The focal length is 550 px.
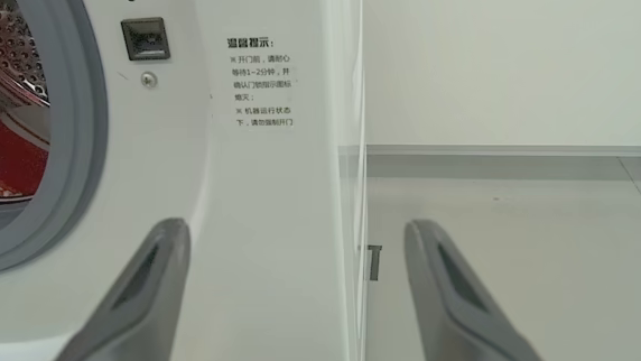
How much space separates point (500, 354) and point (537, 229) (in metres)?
0.862

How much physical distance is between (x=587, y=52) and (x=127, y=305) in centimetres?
90.7

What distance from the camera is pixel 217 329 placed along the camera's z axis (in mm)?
347

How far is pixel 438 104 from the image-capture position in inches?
36.26

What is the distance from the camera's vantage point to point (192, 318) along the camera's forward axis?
34.4 cm

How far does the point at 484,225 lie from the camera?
2.941 ft

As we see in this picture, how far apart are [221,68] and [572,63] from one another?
0.753 m

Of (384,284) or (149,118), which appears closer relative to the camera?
(149,118)

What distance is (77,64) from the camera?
27.8 centimetres

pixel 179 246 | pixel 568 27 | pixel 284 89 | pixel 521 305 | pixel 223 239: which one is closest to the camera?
pixel 179 246

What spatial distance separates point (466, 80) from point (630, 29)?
9.09 inches

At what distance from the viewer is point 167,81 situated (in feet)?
0.923

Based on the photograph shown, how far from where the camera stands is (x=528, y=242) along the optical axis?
0.853 meters

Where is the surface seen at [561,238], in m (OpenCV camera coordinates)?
(0.363, 0.088, 0.858)

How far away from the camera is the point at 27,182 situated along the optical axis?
40.6 cm

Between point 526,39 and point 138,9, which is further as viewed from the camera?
point 526,39

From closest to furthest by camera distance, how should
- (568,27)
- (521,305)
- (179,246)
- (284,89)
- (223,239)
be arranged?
(179,246) → (284,89) → (223,239) → (521,305) → (568,27)

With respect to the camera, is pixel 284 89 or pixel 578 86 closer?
pixel 284 89

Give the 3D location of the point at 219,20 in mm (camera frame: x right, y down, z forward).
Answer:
(-46, -71, 248)

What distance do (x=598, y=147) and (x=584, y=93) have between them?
101 mm

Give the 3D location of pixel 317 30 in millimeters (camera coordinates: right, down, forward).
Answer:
(-2, -66, 250)

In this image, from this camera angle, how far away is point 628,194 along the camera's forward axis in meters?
0.950

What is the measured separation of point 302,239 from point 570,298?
56.9cm
